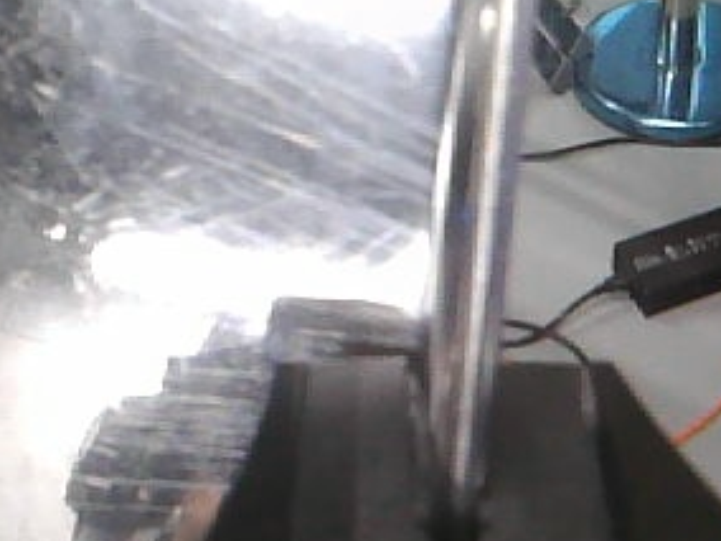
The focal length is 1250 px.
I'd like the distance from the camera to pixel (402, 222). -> 16.6 centimetres
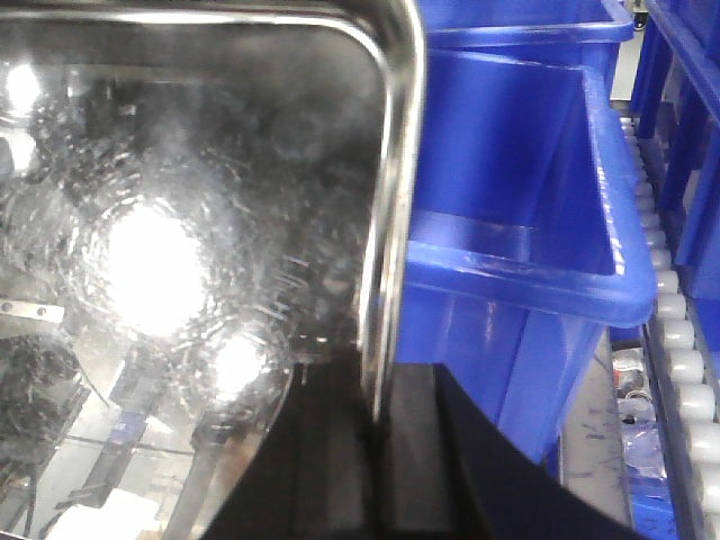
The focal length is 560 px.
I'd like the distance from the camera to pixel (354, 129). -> 16.6 centimetres
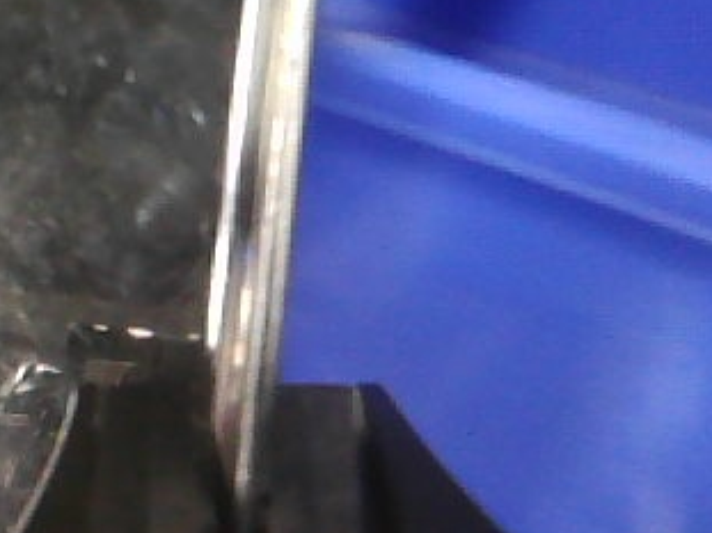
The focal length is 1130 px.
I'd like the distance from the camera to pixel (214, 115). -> 16.0 centimetres
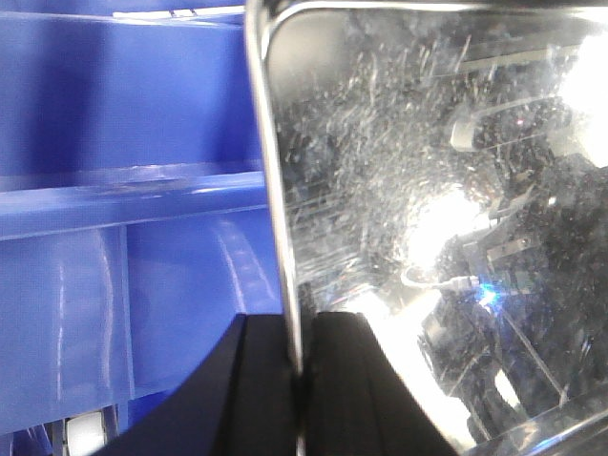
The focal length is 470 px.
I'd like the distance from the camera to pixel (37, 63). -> 41.7 centimetres
